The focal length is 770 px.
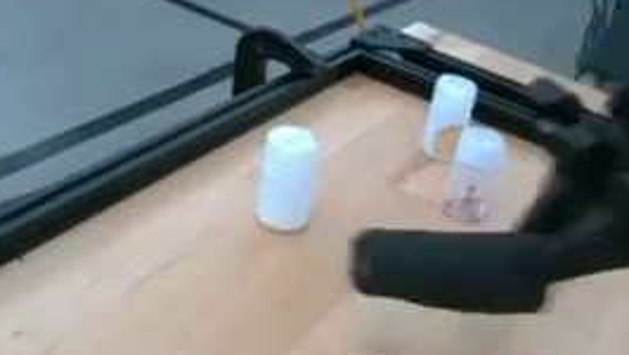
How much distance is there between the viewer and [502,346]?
432 millimetres

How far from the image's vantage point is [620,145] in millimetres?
372

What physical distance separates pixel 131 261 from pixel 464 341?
19.7cm

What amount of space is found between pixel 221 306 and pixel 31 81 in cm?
220.7

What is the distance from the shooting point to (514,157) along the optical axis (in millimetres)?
638

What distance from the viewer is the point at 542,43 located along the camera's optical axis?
10.987ft

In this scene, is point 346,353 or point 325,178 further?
point 325,178

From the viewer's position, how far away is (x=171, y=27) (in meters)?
2.94

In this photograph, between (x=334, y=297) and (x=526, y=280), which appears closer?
(x=526, y=280)

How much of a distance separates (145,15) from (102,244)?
264.9cm

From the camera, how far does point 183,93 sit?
8.247 feet

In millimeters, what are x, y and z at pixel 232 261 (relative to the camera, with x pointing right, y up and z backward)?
(-47, -51, -474)

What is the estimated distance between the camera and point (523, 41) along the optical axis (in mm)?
3344

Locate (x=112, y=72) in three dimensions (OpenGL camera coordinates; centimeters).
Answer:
(-61.0, 31.9, -259.6)

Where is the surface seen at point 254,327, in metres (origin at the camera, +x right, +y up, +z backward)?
(-0.032, -0.082, -0.426)

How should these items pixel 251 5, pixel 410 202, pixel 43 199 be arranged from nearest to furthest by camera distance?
pixel 43 199
pixel 410 202
pixel 251 5

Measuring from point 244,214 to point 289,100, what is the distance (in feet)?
0.53

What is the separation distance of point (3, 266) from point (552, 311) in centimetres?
31.6

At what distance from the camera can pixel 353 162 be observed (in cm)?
59.3

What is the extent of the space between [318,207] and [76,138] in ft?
5.89

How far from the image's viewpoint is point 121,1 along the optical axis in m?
3.08

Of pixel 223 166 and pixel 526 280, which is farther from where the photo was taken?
pixel 223 166

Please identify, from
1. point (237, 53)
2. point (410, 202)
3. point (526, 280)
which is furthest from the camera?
point (237, 53)
